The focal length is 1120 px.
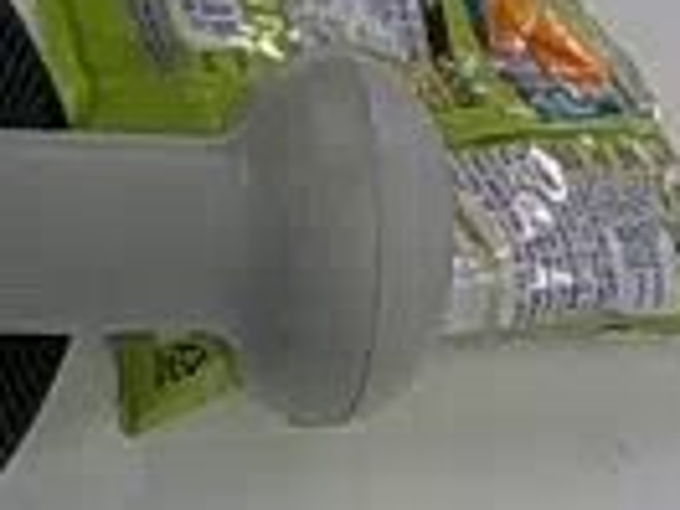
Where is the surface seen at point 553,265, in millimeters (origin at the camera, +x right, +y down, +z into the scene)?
(62, 3, 321)

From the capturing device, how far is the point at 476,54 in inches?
13.97

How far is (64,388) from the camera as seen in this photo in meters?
0.276

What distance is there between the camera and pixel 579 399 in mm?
354

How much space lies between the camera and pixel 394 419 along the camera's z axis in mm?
317

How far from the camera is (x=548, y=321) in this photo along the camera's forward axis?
32.5cm

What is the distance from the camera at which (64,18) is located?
0.310 meters

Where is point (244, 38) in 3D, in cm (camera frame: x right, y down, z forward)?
(-2.6, -5.9, 30.6)

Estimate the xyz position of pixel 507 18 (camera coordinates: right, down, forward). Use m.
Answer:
(0.056, -0.079, 0.368)

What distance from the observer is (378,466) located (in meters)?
0.306

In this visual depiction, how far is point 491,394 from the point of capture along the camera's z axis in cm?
33.8

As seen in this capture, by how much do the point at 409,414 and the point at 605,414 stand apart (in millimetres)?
74

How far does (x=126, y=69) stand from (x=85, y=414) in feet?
0.300

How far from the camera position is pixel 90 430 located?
0.897 feet
